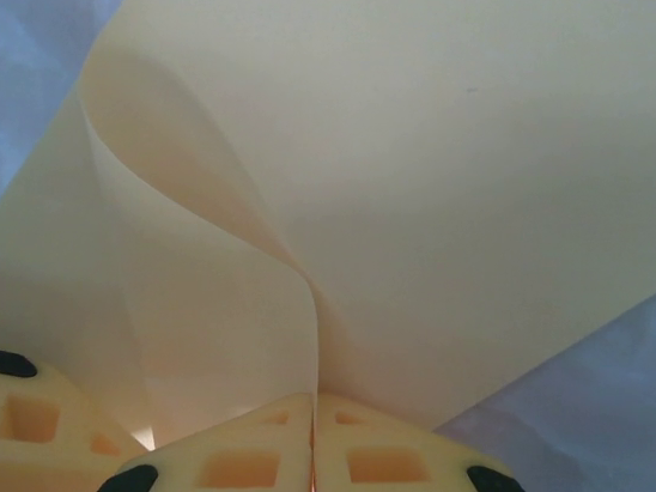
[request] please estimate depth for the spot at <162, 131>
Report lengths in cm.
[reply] Looks like 8.7 centimetres.
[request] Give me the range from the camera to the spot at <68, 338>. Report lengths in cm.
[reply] Approximately 10.9 centimetres.
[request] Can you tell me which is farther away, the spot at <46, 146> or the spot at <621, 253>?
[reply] the spot at <46, 146>
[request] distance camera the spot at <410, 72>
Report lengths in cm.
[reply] Roughly 6.8 centimetres from the viewpoint.
